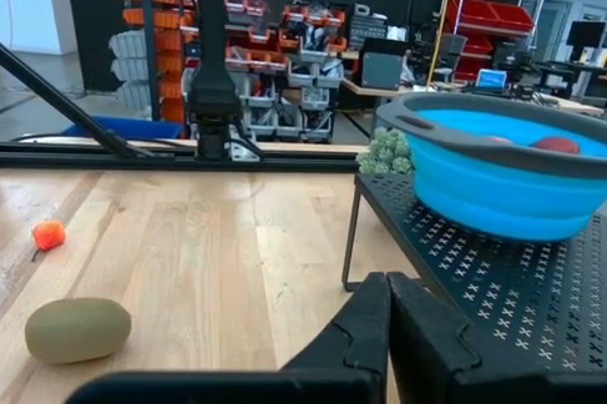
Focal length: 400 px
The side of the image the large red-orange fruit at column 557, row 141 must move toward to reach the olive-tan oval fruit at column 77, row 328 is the left.
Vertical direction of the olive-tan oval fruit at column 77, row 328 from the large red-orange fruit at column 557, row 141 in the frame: down
